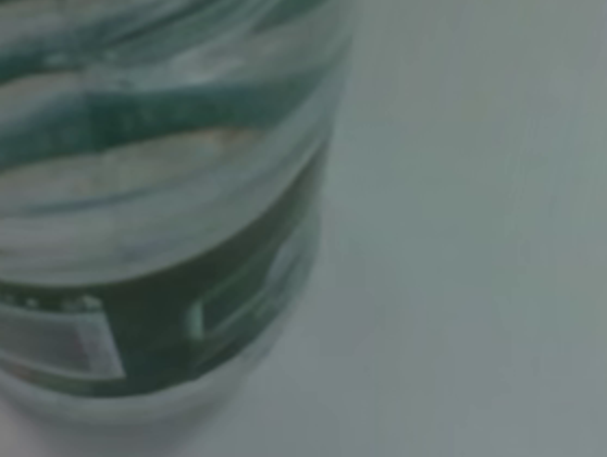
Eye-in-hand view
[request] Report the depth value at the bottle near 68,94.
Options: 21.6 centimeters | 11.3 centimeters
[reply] 11.3 centimeters
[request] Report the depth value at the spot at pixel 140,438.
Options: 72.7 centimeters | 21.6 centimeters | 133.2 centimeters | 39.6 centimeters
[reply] 21.6 centimeters
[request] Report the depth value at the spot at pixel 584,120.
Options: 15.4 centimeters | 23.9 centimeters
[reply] 23.9 centimeters
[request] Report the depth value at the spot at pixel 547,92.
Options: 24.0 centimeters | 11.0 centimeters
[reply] 24.0 centimeters
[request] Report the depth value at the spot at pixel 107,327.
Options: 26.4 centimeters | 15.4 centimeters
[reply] 15.4 centimeters
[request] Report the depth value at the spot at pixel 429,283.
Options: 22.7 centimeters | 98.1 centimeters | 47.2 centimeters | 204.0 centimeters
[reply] 22.7 centimeters
